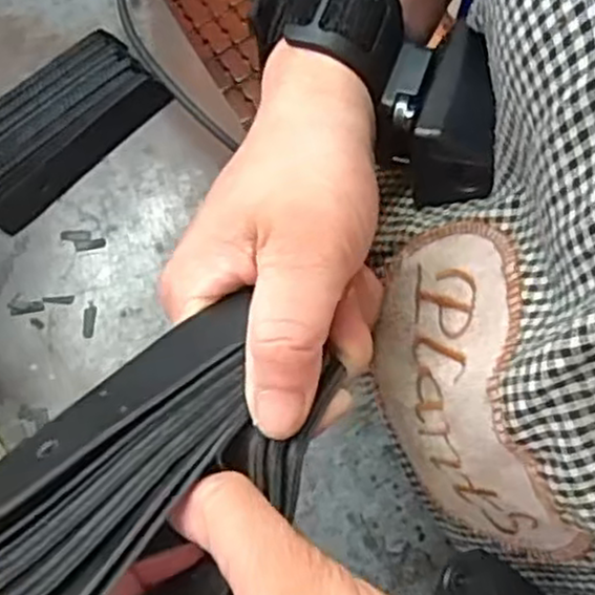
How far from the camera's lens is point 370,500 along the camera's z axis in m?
0.372

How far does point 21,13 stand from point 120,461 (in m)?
0.327

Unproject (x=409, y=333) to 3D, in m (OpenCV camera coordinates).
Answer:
(0.038, 0.012, 0.265)

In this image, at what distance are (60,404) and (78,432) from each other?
0.621 feet

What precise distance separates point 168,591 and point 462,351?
4.24 inches

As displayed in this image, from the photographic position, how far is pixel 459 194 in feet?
0.887

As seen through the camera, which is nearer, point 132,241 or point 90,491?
point 90,491

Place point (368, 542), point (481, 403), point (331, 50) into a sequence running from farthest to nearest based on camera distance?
point (368, 542) > point (331, 50) > point (481, 403)

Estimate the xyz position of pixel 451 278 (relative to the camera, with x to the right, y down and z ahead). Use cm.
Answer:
(4.9, -0.6, 24.5)

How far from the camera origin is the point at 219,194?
23.3 cm

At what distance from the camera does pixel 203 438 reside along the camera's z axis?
21.2cm

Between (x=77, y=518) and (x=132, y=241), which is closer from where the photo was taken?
(x=77, y=518)

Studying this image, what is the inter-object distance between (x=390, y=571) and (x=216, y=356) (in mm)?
196

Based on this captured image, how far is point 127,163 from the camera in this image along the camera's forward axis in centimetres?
41.3

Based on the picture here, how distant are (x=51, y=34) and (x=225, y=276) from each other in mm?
275

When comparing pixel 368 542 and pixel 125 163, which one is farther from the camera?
pixel 125 163

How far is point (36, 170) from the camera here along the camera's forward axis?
402 mm

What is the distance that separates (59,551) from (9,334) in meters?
0.221

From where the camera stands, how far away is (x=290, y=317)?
8.22 inches

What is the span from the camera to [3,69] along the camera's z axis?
42.7cm

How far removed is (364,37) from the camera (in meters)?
0.254

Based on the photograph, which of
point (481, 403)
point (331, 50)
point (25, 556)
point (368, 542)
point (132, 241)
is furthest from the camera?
point (132, 241)

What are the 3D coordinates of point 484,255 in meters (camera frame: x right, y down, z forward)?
(0.057, -0.013, 0.238)
